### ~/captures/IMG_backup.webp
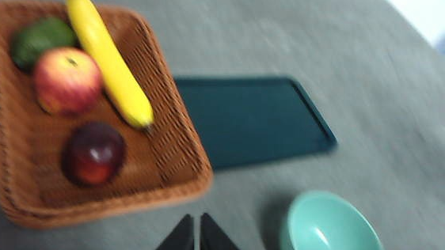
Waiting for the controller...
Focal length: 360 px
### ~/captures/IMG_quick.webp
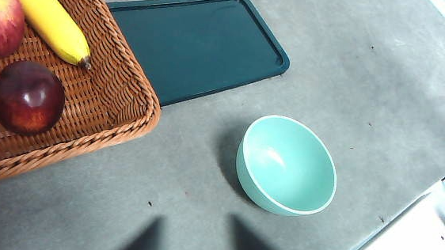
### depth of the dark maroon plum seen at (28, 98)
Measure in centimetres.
30.6

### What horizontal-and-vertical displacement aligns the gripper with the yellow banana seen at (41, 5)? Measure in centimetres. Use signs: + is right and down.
(-16.5, -6.9)

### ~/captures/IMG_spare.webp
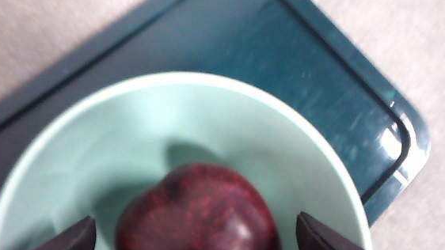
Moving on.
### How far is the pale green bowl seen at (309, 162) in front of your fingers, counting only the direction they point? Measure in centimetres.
1.4

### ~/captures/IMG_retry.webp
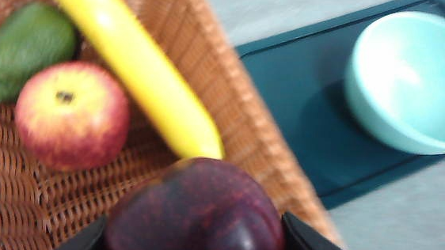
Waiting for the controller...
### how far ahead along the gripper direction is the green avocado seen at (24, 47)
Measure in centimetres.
14.6

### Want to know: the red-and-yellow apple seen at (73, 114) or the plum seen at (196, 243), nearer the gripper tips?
plum

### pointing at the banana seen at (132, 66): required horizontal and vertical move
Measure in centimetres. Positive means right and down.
(-4.8, -2.9)

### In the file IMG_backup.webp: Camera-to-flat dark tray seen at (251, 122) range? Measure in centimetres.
53.7

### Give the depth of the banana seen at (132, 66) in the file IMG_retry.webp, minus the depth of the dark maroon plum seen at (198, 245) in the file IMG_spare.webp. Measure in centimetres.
14.6

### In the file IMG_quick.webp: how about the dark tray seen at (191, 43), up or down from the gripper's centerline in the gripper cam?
up

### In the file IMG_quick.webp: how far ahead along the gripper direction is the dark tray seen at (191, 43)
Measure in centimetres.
41.9

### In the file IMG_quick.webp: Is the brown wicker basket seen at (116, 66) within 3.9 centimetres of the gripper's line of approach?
No.

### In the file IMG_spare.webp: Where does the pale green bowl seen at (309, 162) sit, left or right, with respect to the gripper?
right

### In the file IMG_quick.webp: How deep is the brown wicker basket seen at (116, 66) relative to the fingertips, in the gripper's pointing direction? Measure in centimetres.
28.2

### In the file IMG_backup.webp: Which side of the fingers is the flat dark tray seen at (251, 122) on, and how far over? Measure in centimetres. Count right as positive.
7.9

